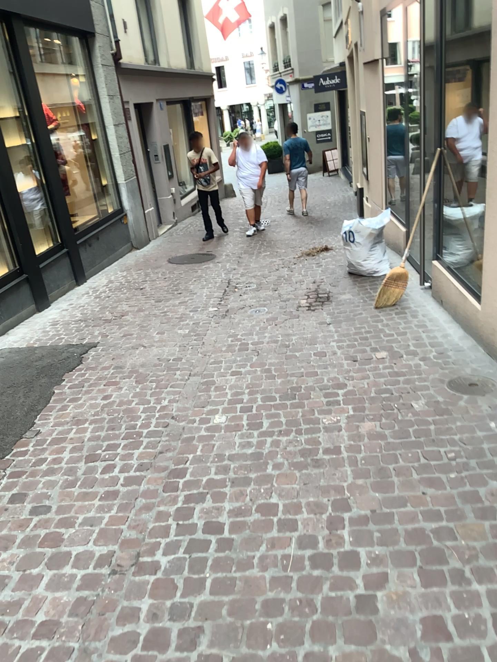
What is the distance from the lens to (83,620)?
1966mm

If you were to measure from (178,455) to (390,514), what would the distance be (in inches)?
46.4

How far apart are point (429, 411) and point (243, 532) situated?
1337 mm

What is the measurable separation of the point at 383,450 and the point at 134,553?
1277 mm

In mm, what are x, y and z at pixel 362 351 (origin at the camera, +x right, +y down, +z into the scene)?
(831, 202, 3967)

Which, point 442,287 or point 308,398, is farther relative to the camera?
point 442,287

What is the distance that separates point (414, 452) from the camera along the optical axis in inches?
106

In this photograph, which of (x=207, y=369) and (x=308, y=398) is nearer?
(x=308, y=398)

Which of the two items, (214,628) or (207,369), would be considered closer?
(214,628)

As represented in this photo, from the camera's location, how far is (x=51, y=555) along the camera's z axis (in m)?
2.30

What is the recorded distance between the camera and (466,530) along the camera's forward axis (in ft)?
7.03

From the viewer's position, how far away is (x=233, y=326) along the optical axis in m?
4.82

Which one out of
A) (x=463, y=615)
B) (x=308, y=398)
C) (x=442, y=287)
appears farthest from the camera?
(x=442, y=287)

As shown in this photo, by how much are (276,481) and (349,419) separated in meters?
0.67

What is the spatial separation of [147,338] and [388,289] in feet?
7.01

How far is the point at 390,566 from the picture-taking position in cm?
202

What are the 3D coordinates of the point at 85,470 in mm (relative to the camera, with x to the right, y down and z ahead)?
(-854, 776, 2898)

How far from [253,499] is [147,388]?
5.05 ft

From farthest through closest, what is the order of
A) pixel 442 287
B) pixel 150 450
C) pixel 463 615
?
pixel 442 287
pixel 150 450
pixel 463 615

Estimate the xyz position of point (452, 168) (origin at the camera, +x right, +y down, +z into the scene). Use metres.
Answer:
(1.67, -1.26, 4.45)

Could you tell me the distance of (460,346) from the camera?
3.85 m

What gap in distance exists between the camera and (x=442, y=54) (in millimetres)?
4145

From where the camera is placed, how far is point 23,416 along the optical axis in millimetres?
3592
